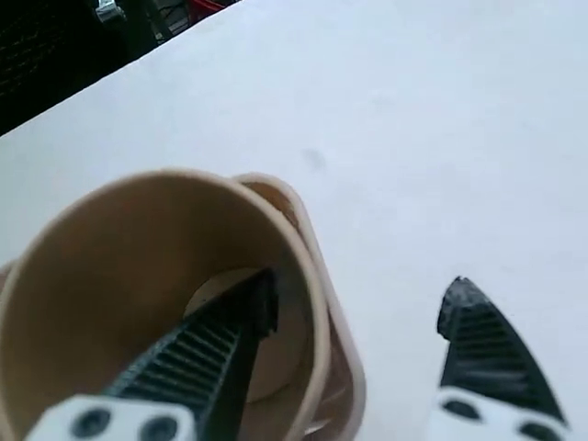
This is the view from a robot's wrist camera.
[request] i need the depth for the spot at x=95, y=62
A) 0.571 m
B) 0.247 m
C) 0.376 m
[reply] A
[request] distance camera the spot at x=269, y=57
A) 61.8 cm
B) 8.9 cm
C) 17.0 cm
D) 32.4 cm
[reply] D
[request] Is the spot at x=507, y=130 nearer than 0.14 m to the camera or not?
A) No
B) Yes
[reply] A
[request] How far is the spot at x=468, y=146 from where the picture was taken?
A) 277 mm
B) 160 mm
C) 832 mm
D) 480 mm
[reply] A
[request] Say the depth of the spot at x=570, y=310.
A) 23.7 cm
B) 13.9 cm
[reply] A
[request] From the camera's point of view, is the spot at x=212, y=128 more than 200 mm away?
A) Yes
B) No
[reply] A
